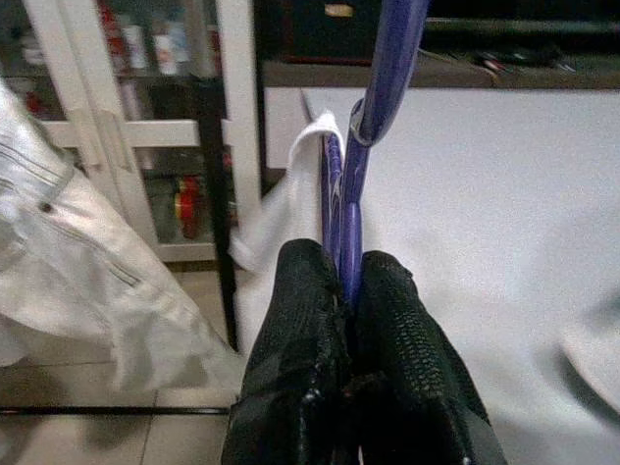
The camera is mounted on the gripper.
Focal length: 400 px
range to pixel 132,41 (centimetres): 84.9
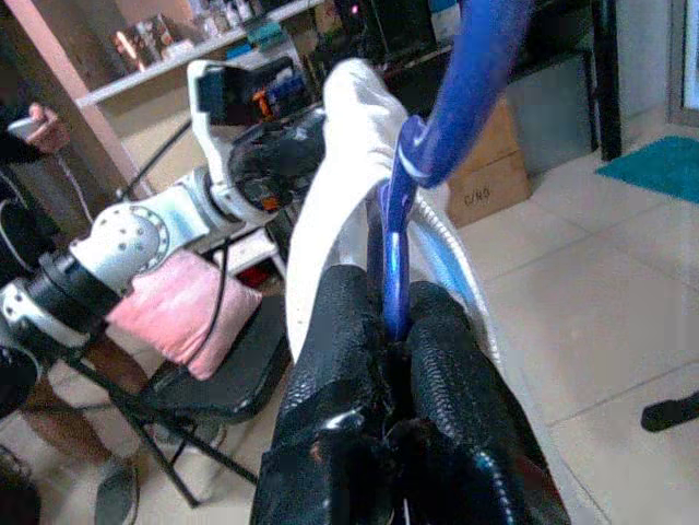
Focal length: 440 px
range to pixel 507,43 (centimetres): 5.6
